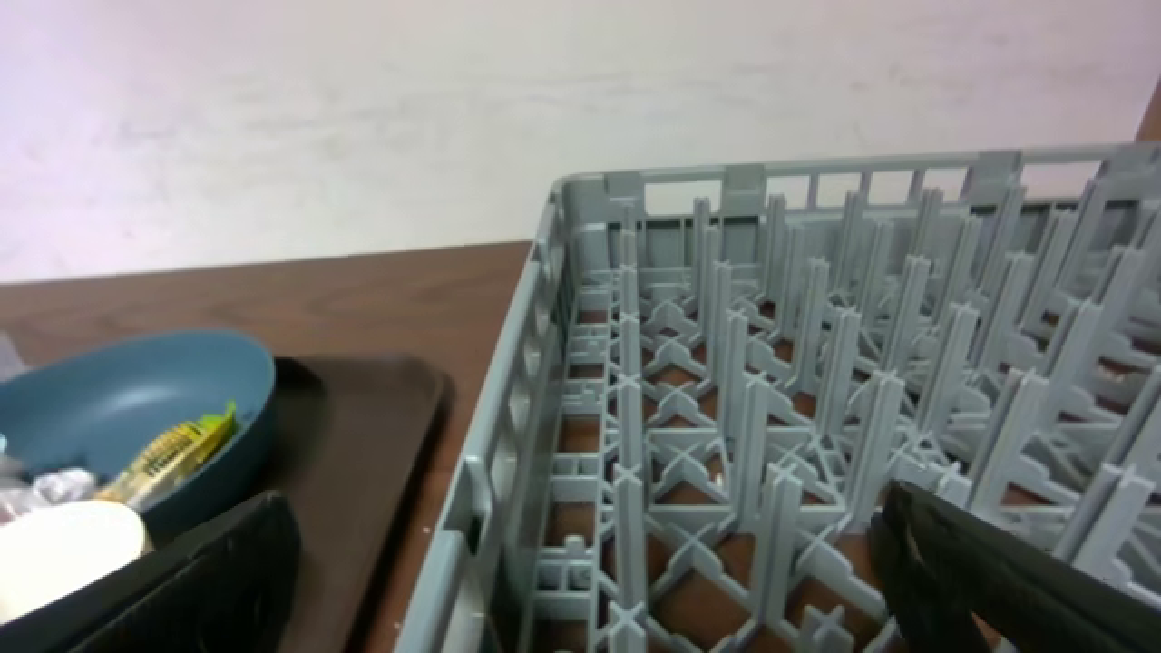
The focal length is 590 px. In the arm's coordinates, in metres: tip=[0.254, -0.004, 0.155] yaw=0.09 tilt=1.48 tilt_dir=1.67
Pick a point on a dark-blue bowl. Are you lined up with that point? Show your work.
Dark-blue bowl: at (91, 407)
Where the gripper would land if it went straight down: below the image
Error right in the image ≈ -0.337 m
Error up in the image ≈ 0.240 m
Image right, in the arm's axes = (cos(yaw), sin(yaw)) = (cos(0.09), sin(0.09)) = (0.996, 0.090)
Image up, in the arm's axes = (-sin(yaw), cos(yaw)) = (-0.090, 0.996)
Move = error right × image right + error up × image up = -0.337 × (0.996, 0.090) + 0.240 × (-0.090, 0.996) = (-0.357, 0.209) m
Goal = tip + move = (0.254, -0.004) + (-0.357, 0.209) = (-0.103, 0.205) m
Length of the move = √((-0.357)² + 0.209²) = 0.414 m
Lined up (within 0.02 m)? 0.414 ≥ 0.02, so no
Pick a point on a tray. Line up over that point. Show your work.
Tray: at (775, 347)
Where the gripper would land if it went straight down: below the image
Error right in the image ≈ 0.121 m
Error up in the image ≈ 0.279 m
Image right, in the arm's axes = (cos(yaw), sin(yaw)) = (cos(0.09), sin(0.09)) = (0.996, 0.090)
Image up, in the arm's axes = (-sin(yaw), cos(yaw)) = (-0.090, 0.996)
Move = error right × image right + error up × image up = 0.121 × (0.996, 0.090) + 0.279 × (-0.090, 0.996) = (0.095, 0.289) m
Goal = tip + move = (0.254, -0.004) + (0.095, 0.289) = (0.349, 0.285) m
Length of the move = √(0.095² + 0.289²) = 0.304 m
Lined up to begin with (within 0.02 m)? 0.304 ≥ 0.02, so no
